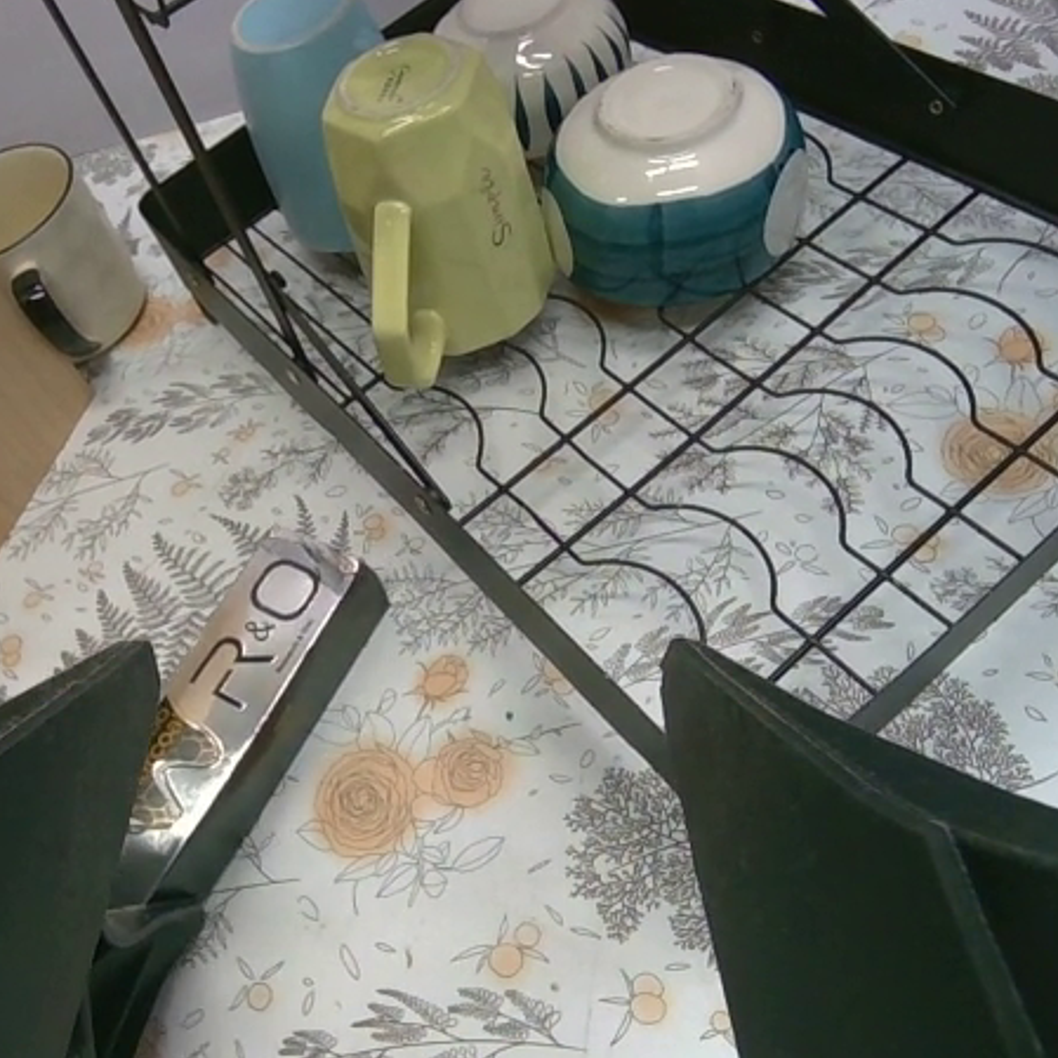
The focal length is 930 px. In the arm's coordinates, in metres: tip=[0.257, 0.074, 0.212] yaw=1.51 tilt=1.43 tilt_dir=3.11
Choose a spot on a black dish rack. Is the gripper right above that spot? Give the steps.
Black dish rack: pixel (955, 123)
Going straight down, the gripper lands at: (564, 901)
Error right in the image ≈ 0.195 m
Error up in the image ≈ 0.288 m
Image right, in the arm's axes = (cos(yaw), sin(yaw)) = (cos(1.51), sin(1.51)) = (0.061, 0.998)
Image up, in the arm's axes = (-sin(yaw), cos(yaw)) = (-0.998, 0.061)
Move = error right × image right + error up × image up = 0.195 × (0.061, 0.998) + 0.288 × (-0.998, 0.061) = (-0.276, 0.212) m
New position = tip + move = (0.257, 0.074) + (-0.276, 0.212) = (-0.019, 0.286) m
Length of the move = √((-0.276)² + 0.212²) = 0.348 m
Lined up (within 0.02 m)? 0.348 ≥ 0.02, so no
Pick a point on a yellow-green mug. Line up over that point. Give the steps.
Yellow-green mug: pixel (425, 151)
Going straight down, the gripper lands at: (564, 901)
Error right in the image ≈ -0.015 m
Error up in the image ≈ 0.240 m
Image right, in the arm's axes = (cos(yaw), sin(yaw)) = (cos(1.51), sin(1.51)) = (0.061, 0.998)
Image up, in the arm's axes = (-sin(yaw), cos(yaw)) = (-0.998, 0.061)
Move = error right × image right + error up × image up = -0.015 × (0.061, 0.998) + 0.240 × (-0.998, 0.061) = (-0.240, 0.000) m
New position = tip + move = (0.257, 0.074) + (-0.240, 0.000) = (0.017, 0.074) m
Length of the move = √((-0.240)² + 0.000²) = 0.240 m
Lined up already (within 0.02 m)? 0.240 ≥ 0.02, so no
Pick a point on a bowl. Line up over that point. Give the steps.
Bowl: pixel (677, 182)
Going straight down, the gripper lands at: (564, 901)
Error right in the image ≈ 0.077 m
Error up in the image ≈ 0.250 m
Image right, in the arm's axes = (cos(yaw), sin(yaw)) = (cos(1.51), sin(1.51)) = (0.061, 0.998)
Image up, in the arm's axes = (-sin(yaw), cos(yaw)) = (-0.998, 0.061)
Move = error right × image right + error up × image up = 0.077 × (0.061, 0.998) + 0.250 × (-0.998, 0.061) = (-0.245, 0.092) m
New position = tip + move = (0.257, 0.074) + (-0.245, 0.092) = (0.012, 0.166) m
Length of the move = √((-0.245)² + 0.092²) = 0.262 m
Lined up already (within 0.02 m)? 0.262 ≥ 0.02, so no
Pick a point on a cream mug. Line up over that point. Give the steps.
Cream mug: pixel (22, 206)
Going straight down, the gripper lands at: (564, 901)
Error right in the image ≈ -0.237 m
Error up in the image ≈ 0.332 m
Image right, in the arm's axes = (cos(yaw), sin(yaw)) = (cos(1.51), sin(1.51)) = (0.061, 0.998)
Image up, in the arm's axes = (-sin(yaw), cos(yaw)) = (-0.998, 0.061)
Move = error right × image right + error up × image up = -0.237 × (0.061, 0.998) + 0.332 × (-0.998, 0.061) = (-0.346, -0.216) m
New position = tip + move = (0.257, 0.074) + (-0.346, -0.216) = (-0.089, -0.142) m
Length of the move = √((-0.346)² + (-0.216)²) = 0.408 m
Lined up already (within 0.02 m)? 0.408 ≥ 0.02, so no
